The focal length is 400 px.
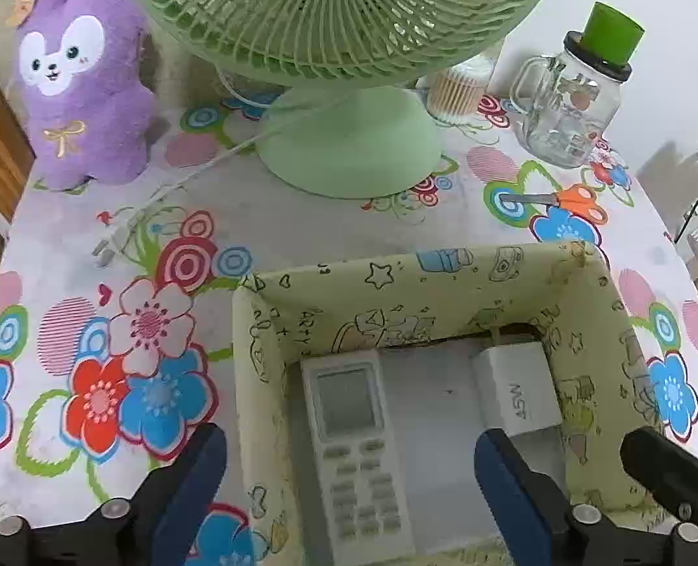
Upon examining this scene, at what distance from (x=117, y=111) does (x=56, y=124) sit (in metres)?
0.056

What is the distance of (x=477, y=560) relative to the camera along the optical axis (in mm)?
151

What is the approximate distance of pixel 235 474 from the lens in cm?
21.0

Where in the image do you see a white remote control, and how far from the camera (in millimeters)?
(354, 455), 195 millimeters

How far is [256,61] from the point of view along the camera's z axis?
0.646 ft

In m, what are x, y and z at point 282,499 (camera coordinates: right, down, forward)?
(-0.026, 0.082, 0.135)

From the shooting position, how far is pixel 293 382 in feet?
0.733

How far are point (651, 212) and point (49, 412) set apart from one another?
61.6cm

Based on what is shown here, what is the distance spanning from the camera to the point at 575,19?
0.350 metres

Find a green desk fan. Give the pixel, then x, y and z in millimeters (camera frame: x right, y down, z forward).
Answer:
(344, 144), at (-4, -119, 327)

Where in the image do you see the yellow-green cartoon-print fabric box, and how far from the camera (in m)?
(428,267), 0.179 m

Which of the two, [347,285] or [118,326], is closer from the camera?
[347,285]

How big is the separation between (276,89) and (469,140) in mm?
207

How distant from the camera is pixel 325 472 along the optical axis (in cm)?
18.9

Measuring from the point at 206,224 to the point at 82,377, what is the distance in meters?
0.151

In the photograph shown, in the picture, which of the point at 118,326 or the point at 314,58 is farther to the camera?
the point at 118,326

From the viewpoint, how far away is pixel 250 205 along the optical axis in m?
0.313

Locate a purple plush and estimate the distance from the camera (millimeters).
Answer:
[84,85], 237 millimeters

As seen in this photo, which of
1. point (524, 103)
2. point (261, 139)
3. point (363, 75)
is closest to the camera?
point (363, 75)

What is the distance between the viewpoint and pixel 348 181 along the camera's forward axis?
322 mm

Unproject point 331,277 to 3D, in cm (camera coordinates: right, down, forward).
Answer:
(-0.8, -0.2, 17.4)
